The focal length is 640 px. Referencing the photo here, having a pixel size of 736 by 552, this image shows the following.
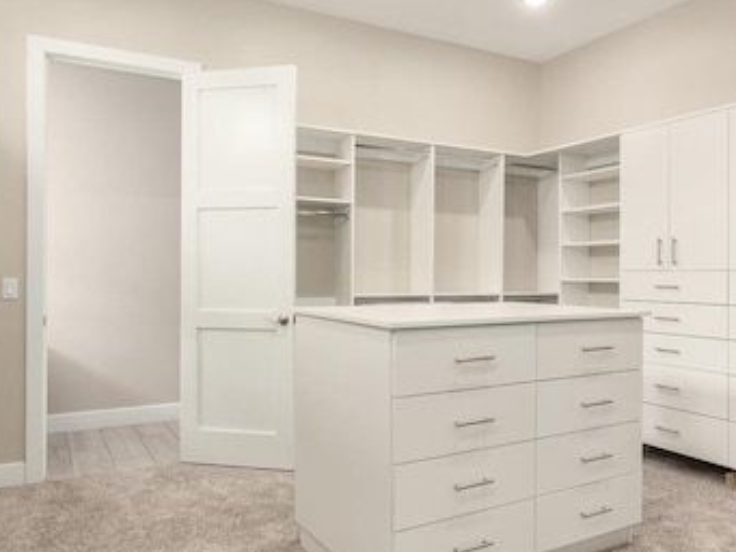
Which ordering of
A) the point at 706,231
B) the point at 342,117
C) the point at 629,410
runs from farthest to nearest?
the point at 342,117
the point at 706,231
the point at 629,410

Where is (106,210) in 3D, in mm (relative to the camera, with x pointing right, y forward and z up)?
(-1973, 5074, 510)

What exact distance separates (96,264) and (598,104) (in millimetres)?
4055

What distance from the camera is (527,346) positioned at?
2296mm

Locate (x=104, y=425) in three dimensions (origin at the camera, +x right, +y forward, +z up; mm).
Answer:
(-1953, 5054, -1120)

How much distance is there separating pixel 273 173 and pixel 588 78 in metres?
2.72

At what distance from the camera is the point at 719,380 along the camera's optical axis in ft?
11.0

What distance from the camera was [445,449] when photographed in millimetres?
2141

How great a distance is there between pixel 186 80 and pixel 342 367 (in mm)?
2432

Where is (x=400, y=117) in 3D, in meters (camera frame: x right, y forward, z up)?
(0.26, 4.83, 1.21)

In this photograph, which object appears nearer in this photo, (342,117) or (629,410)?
(629,410)

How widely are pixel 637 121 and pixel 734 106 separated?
1217 millimetres

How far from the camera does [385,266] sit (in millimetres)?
4825

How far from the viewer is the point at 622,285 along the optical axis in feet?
13.2

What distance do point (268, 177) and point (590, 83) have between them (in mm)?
2731

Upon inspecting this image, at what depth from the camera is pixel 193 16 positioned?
13.4ft

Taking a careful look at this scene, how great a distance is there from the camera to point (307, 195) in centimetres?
455

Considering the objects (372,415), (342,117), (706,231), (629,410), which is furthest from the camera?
(342,117)

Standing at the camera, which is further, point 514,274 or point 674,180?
point 514,274

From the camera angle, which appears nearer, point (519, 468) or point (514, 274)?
point (519, 468)

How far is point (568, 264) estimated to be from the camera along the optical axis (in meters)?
4.77

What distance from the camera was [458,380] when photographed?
216cm

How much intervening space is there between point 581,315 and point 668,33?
287 centimetres
